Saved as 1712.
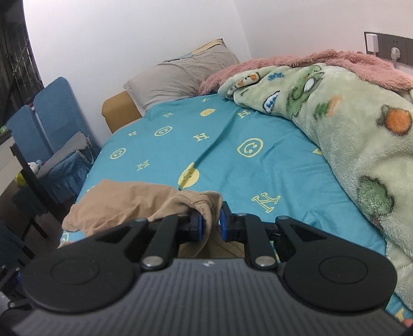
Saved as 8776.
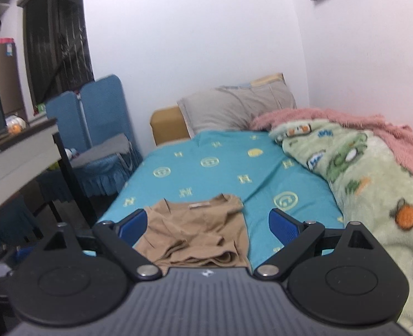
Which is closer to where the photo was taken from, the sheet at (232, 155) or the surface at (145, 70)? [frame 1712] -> the sheet at (232, 155)
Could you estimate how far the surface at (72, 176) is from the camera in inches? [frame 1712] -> roughly 35 in
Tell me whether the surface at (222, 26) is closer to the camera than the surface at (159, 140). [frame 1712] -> no
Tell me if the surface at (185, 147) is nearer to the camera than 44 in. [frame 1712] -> yes
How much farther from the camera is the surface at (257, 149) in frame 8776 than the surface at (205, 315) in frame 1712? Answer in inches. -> 32 in
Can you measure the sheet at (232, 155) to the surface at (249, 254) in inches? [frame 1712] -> roughly 16 in
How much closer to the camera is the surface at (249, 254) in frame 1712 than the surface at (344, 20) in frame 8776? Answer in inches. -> 24 in
